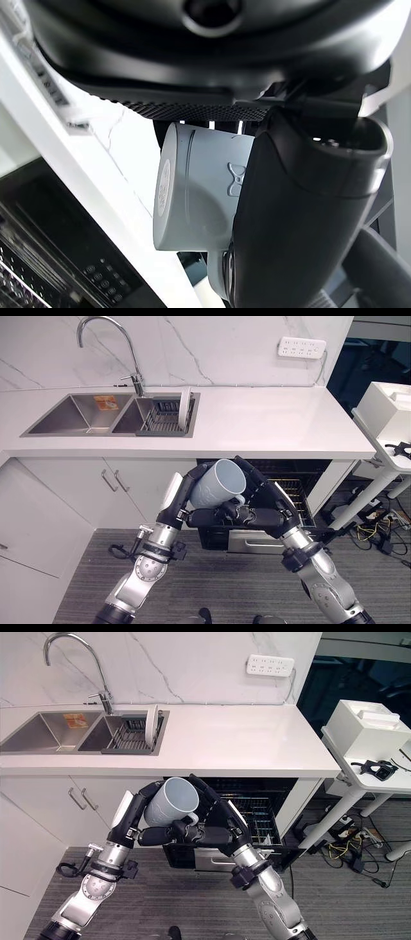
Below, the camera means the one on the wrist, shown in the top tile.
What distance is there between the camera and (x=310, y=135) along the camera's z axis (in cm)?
5.5

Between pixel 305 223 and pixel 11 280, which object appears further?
pixel 11 280

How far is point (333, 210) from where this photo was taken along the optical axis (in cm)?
5.5

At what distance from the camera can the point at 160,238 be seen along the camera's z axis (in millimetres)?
93

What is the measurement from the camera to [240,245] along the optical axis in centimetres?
7.6

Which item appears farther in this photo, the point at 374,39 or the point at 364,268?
the point at 364,268

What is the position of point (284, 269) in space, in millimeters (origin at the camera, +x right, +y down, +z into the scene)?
(24, 36, 66)

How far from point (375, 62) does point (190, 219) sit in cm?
8.3

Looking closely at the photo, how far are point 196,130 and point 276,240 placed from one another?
6.0 cm

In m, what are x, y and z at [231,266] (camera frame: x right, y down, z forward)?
(0.008, 0.048, 0.089)

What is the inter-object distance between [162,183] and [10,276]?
507mm

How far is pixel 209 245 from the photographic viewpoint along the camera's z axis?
0.092 metres

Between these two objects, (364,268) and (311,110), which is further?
(364,268)

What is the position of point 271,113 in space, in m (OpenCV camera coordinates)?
(0.018, -0.015, 0.063)

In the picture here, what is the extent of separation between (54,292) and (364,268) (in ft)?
1.877

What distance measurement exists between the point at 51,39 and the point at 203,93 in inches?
1.46

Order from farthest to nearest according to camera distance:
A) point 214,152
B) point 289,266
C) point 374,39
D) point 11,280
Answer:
point 11,280, point 214,152, point 289,266, point 374,39

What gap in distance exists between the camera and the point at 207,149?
0.306 feet

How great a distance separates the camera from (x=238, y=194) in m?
0.090

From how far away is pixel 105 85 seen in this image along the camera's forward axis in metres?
0.054

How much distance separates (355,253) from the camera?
0.255ft

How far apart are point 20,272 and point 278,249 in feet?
1.806

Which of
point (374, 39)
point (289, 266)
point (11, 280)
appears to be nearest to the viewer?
point (374, 39)
